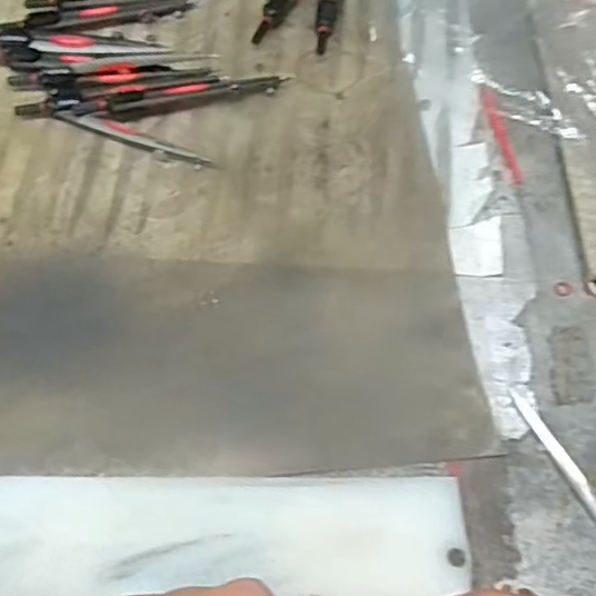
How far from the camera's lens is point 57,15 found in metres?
0.41

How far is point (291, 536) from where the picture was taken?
29.7 cm

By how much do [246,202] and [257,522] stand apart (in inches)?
6.97

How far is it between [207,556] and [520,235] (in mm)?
235

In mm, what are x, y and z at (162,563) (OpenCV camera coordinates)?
(-61, 119, 284)

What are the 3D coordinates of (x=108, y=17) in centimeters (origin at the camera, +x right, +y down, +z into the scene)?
(-12.6, -18.6, 42.0)

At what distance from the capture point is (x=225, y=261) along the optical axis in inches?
14.05

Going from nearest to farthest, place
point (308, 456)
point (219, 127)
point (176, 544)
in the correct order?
point (176, 544), point (308, 456), point (219, 127)

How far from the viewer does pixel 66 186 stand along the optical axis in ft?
1.21

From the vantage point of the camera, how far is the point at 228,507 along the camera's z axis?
0.980 ft

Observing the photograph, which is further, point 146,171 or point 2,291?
point 146,171

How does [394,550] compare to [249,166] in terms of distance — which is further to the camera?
[249,166]

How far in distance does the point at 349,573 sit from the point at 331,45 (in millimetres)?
316

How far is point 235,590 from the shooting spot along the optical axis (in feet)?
0.73

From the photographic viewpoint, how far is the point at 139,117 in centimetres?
39.4

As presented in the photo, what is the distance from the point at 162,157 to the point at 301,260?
0.10m

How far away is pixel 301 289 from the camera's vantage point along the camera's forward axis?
35.4 cm

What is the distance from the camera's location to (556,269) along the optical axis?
0.37 m

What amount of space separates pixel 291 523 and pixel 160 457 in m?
0.07

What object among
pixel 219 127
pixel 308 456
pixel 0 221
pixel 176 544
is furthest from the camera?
pixel 219 127

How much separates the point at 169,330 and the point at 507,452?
0.17m

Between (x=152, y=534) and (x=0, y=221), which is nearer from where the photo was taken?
(x=152, y=534)

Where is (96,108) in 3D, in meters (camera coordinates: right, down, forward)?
(-0.123, -0.115, 0.384)
